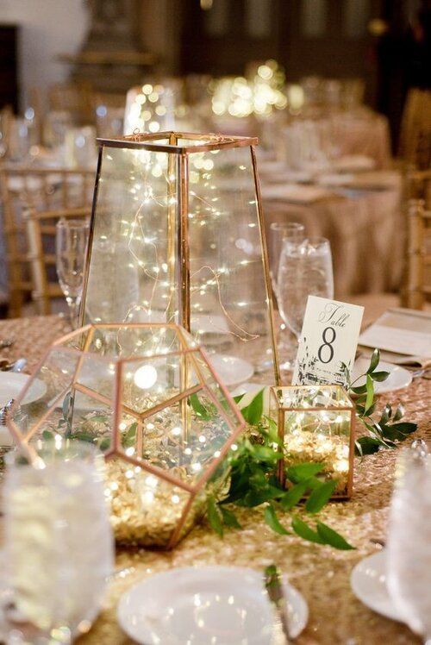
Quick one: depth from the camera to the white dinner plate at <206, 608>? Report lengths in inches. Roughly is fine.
It's 45 in away.
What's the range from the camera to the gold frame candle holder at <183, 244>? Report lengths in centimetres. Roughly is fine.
138 cm or so.
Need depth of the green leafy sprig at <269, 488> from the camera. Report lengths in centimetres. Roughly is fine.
130 cm, roughly.
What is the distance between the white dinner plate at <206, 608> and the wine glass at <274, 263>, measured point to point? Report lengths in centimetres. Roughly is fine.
approx 87 cm
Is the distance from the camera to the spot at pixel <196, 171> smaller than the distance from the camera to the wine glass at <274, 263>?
yes
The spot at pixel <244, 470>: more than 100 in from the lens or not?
no
